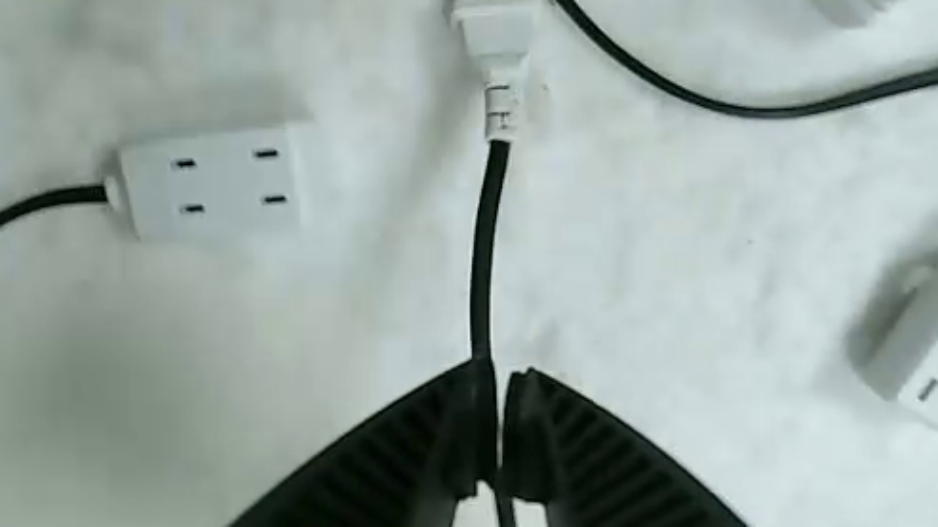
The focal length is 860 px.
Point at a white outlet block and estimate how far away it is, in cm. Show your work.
Pixel: (231, 183)
Edges: (204, 135), (214, 237)
Apparent size = sqrt((214 - 204)**2 + (237 - 135)**2) = 102 px
Physical size ~ 2.6 cm
Distance from the camera = focal length * physical size / apparent size = 860 * 2.6 / 102 = 21.9 cm
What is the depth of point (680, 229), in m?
0.244
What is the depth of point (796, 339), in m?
0.252
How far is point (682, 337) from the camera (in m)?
0.251
